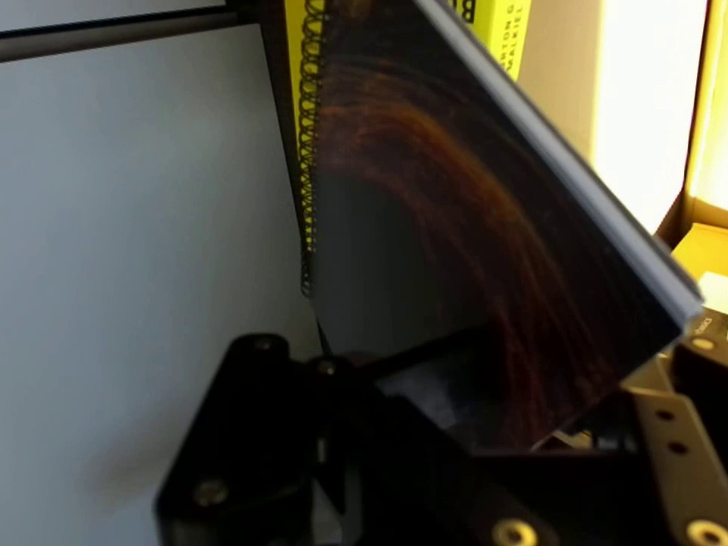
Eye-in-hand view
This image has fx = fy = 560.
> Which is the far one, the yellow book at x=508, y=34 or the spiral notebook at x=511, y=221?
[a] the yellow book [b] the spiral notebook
[a] the yellow book
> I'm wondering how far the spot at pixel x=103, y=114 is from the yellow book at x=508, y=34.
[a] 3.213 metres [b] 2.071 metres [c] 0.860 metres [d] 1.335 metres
[d] 1.335 metres
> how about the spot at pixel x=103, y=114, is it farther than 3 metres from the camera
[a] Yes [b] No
[b] No
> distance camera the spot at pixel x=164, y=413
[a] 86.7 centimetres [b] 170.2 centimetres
[b] 170.2 centimetres
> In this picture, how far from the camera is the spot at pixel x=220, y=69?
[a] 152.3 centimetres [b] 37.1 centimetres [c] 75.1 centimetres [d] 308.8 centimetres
[a] 152.3 centimetres
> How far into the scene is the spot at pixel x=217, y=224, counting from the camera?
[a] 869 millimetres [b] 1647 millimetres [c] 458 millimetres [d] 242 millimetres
[b] 1647 millimetres
